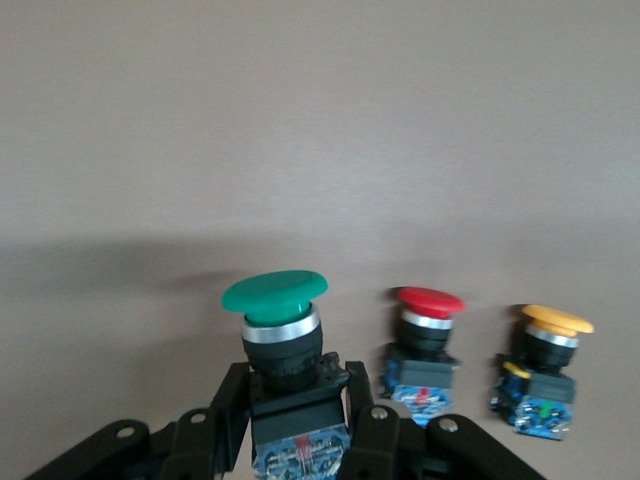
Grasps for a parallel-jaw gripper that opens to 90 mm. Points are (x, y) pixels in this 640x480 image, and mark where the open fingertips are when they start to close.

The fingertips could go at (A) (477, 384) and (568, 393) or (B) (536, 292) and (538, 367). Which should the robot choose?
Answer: A

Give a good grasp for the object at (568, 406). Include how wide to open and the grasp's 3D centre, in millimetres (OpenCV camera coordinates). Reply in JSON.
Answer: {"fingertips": [[488, 358], [565, 370]], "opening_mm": 57, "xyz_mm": [135, 81, 252]}

